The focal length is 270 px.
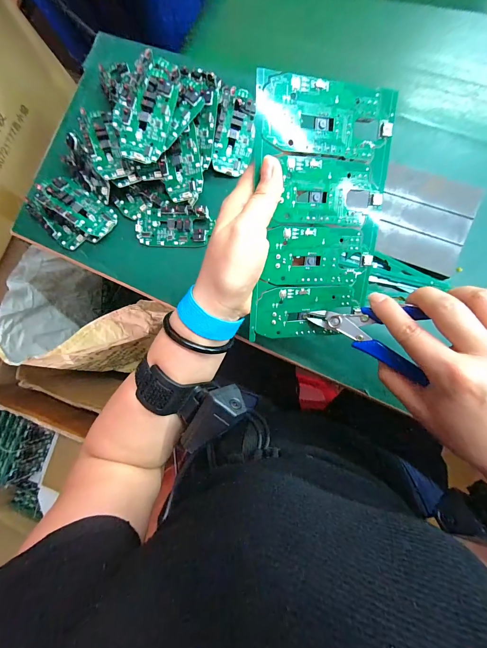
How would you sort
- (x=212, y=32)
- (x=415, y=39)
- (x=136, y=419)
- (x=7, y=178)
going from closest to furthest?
(x=136, y=419) < (x=415, y=39) < (x=212, y=32) < (x=7, y=178)

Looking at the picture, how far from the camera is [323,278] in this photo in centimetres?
23.4

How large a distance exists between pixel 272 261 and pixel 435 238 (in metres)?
0.190

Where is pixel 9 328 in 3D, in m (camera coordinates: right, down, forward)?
(-0.455, 0.008, 0.531)

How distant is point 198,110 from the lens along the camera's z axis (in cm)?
30.6

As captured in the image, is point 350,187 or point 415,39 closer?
point 350,187

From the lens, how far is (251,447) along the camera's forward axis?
35.7 centimetres

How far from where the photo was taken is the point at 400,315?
20.1cm

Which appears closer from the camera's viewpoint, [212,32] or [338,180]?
[338,180]

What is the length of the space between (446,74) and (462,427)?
0.393 m

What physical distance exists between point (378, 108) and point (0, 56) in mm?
549

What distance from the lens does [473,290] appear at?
7.12 inches

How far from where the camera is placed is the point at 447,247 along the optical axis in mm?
278

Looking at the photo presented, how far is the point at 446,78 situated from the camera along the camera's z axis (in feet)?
1.026

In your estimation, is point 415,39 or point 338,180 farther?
point 415,39

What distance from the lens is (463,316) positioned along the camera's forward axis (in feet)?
0.565

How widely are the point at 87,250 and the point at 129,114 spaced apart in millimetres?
162

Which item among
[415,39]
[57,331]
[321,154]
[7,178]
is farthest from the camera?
[57,331]

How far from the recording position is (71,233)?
1.146 feet

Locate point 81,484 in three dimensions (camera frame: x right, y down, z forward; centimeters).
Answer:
(-13.2, 13.1, 22.3)

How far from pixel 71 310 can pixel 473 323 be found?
766 millimetres

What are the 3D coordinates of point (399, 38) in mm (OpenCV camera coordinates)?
(189, -347, 331)

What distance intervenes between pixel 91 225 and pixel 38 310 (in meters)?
0.382
